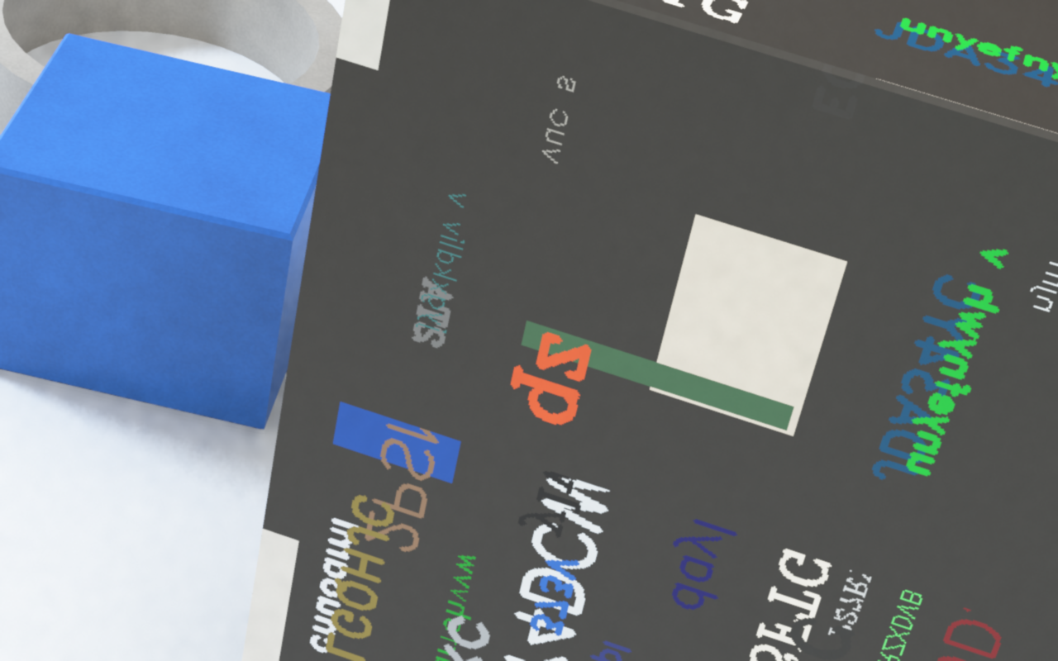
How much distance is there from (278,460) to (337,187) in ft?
0.170

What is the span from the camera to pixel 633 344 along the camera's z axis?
35.0 cm

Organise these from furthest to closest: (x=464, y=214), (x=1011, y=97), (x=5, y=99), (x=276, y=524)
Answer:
(x=5, y=99), (x=276, y=524), (x=464, y=214), (x=1011, y=97)

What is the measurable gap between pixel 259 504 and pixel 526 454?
13.3 centimetres

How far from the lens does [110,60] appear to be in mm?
519

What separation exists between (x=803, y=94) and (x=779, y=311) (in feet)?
0.111

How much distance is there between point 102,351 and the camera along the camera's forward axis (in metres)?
0.499

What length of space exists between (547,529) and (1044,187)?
0.097 m

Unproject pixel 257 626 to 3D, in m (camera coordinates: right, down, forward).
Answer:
(-0.045, 0.049, 0.400)

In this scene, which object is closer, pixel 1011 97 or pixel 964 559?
pixel 1011 97

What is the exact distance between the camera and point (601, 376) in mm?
355

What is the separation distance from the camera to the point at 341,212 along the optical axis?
353mm

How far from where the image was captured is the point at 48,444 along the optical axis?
48.9 centimetres

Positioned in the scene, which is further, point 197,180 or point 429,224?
point 197,180

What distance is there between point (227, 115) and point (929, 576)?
21.2 centimetres

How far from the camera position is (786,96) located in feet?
1.060

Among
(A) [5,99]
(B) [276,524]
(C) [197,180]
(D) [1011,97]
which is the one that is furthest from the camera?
(A) [5,99]

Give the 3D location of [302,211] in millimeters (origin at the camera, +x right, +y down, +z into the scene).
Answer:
(-45, -24, 486)

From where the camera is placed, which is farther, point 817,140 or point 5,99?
point 5,99

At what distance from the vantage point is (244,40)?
2.060 feet

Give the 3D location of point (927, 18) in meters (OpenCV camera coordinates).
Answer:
(0.055, -0.043, 0.336)

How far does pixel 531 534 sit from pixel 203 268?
136mm

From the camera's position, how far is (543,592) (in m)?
0.379
